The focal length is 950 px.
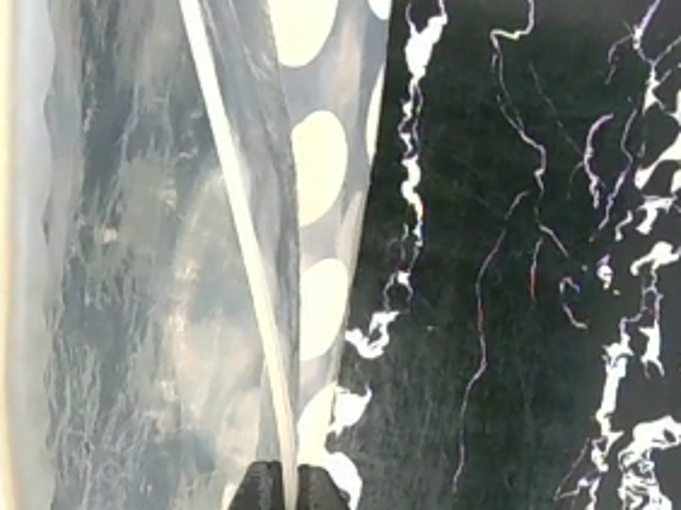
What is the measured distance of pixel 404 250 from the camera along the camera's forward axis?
0.409 meters

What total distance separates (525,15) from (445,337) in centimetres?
14.2

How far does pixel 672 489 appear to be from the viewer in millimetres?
414

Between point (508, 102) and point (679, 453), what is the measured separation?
0.560 ft

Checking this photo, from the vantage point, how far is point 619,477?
16.22 inches

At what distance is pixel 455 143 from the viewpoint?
1.360 ft

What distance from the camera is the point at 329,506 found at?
0.122m

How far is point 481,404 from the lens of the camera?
408mm

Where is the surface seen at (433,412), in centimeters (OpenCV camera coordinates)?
(4.0, 6.8, 40.6)

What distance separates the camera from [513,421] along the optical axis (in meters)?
0.409

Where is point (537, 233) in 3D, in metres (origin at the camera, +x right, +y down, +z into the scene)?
(0.084, -0.009, 0.416)

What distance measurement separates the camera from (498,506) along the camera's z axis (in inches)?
15.97

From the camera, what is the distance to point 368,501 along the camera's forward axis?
400 mm

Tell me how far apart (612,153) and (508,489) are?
0.152 meters

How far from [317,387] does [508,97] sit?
0.149 m

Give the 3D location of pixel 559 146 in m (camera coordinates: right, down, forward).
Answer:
(0.094, -0.046, 0.419)
